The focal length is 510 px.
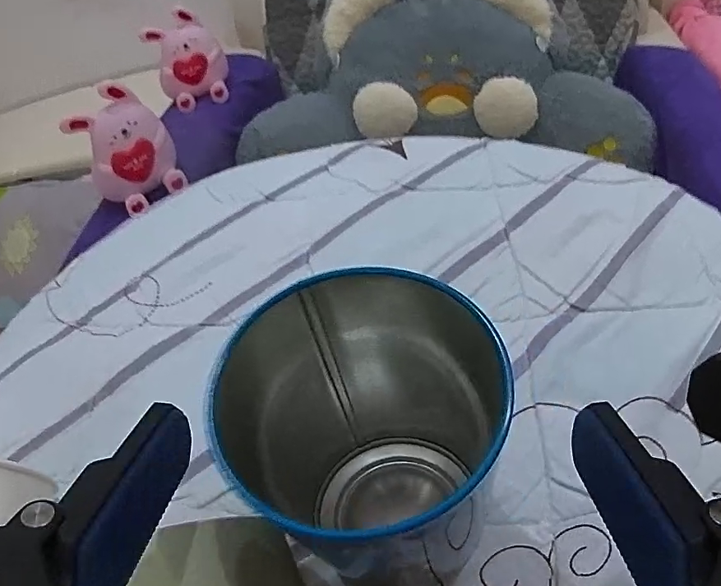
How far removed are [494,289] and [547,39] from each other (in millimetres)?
614

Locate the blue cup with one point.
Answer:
[359,426]

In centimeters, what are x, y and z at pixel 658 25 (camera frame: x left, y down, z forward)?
(-55.5, -49.4, 73.0)

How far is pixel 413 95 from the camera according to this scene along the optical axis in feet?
2.317

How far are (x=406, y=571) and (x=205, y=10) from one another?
3.999 feet

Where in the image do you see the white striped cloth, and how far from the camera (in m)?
(471, 237), 0.271 m

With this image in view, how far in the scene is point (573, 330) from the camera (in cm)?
22.3

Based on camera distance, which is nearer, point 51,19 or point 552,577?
point 552,577

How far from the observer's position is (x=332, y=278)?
0.126m

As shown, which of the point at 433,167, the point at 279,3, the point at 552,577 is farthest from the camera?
the point at 279,3

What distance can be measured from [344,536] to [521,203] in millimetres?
240

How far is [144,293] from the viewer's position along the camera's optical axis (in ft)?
0.930

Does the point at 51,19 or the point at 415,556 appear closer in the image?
the point at 415,556

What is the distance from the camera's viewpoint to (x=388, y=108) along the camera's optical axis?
2.312 ft

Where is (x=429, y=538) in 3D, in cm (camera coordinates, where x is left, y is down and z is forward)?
(-1.4, 5.2, 9.8)

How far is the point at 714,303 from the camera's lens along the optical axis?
214 mm

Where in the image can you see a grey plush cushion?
[446,96]

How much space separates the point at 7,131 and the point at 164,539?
1.521m

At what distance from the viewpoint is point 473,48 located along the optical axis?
0.668 metres

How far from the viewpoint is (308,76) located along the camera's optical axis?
33.02 inches
